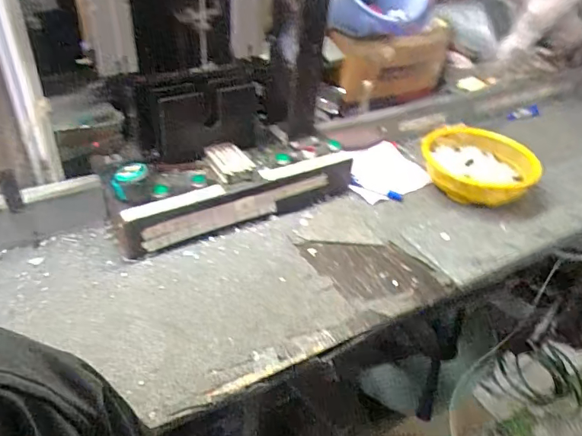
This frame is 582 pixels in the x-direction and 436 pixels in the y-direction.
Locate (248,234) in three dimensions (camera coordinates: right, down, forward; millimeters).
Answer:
(-78, 30, 866)

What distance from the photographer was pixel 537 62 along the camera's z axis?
4.531 feet

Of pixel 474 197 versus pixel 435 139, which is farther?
pixel 435 139

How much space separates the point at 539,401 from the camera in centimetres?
177.9

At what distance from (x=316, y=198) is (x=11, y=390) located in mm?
849

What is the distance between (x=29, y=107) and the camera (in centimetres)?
72.5

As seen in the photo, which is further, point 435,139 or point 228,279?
point 435,139

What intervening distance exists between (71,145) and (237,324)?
1.622 ft

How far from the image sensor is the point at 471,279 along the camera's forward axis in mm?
823

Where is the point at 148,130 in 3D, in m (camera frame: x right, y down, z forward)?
(-0.272, -0.166, 0.889)

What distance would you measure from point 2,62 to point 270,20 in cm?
54.5

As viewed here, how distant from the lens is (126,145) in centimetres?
90.9

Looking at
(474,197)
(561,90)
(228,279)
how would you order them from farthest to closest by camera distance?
1. (561,90)
2. (474,197)
3. (228,279)

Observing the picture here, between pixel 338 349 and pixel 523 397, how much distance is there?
147.2cm

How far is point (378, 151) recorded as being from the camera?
1134mm

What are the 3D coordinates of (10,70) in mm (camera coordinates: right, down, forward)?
(-411, -216, 684)

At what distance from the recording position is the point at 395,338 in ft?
3.722

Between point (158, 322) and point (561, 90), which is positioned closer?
point (158, 322)

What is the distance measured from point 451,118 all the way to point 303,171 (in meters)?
0.555

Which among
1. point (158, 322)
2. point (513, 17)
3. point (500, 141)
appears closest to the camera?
point (158, 322)

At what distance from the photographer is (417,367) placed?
4.745 ft

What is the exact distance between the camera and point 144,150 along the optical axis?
907 mm

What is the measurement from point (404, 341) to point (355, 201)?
391mm
